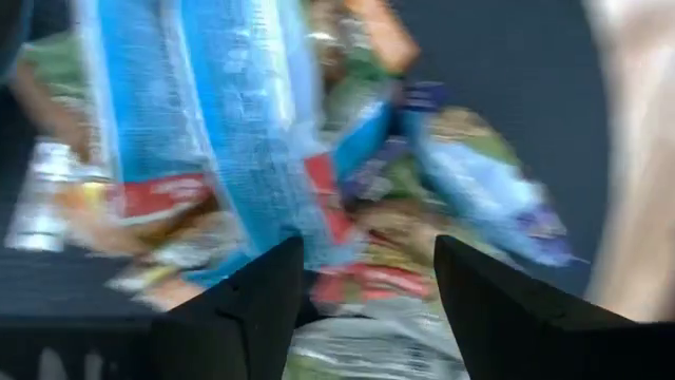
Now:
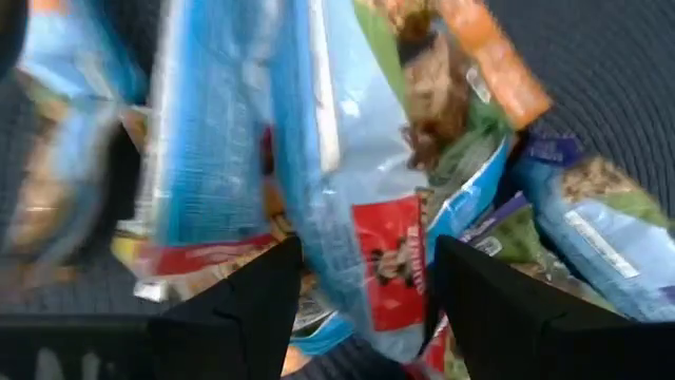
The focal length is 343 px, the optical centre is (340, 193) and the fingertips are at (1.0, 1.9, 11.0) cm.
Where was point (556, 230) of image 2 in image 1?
[430, 170]
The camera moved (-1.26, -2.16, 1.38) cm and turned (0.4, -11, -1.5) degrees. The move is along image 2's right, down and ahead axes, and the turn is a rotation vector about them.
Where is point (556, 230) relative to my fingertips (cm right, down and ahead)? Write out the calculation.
In image 1: (430, 170)
Lens distortion: small
Without the rotation = (430, 170) rotated by (-0.4, 11, 1.5) degrees = (506, 174)
Parallax in y = 174 - 230 = -56 px
Pixels from centre = 174 - 193 = -19 px
Depth = (focal length * move down - pixels from centre * move ahead) / parallax = (343 * (-2.16) - (-19) * 1.38) / (-56) = (-740.88 - (-26.22)) / (-56) = -714.66 / (-56) = 12.8 cm
Right of the camera = (x - centre x) * depth / focal length = (556 - 340) * 12.8 / 343 = 8.1 cm
Down from the camera = (y - centre y) * depth / focal length = (230 - 193) * 12.8 / 343 = 1.4 cm
Offset = (right, down, depth) - fingertips = (8.1, 1.4, 12.8) - (1.0, 1.9, 11.0) = (7.1, -0.5, 1.8) cm
If I closed now, would that point be between the fingertips? no
